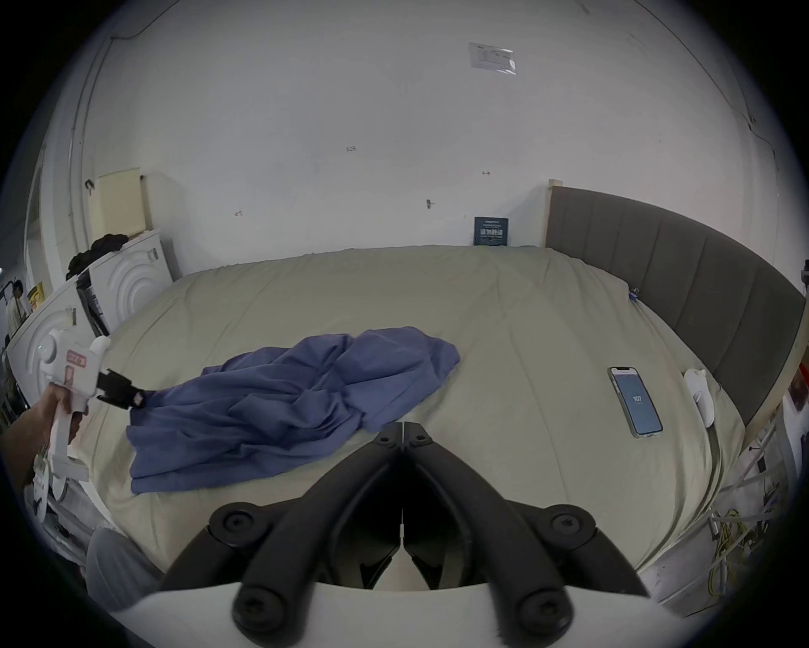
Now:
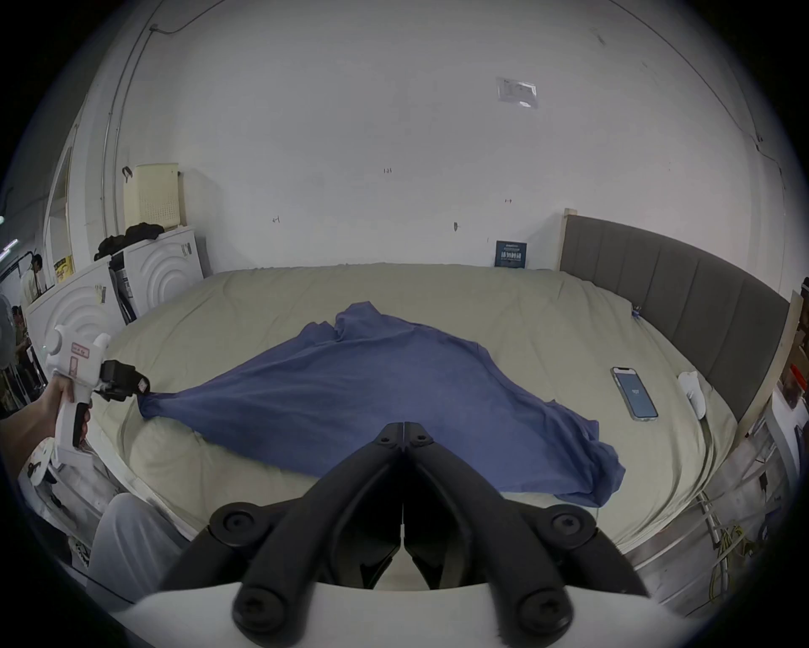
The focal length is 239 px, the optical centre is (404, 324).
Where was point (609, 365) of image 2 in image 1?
[607, 365]
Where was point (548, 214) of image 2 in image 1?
[531, 186]
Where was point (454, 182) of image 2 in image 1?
[424, 156]
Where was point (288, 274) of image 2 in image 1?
[251, 270]
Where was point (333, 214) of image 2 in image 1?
[297, 201]
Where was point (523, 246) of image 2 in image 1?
[505, 221]
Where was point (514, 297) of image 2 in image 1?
[493, 281]
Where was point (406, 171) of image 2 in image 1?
[372, 148]
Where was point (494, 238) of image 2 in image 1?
[472, 214]
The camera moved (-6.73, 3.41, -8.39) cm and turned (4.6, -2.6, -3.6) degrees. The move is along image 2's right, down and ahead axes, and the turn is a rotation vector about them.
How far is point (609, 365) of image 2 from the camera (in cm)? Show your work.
Match in image 1: (607, 365)
Lens distortion: too large to triangulate
Estimated depth ≈ 39.4 cm
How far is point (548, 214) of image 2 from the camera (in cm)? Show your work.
Match in image 1: (531, 186)
Lens distortion: too large to triangulate
Estimated depth ≈ 105.4 cm
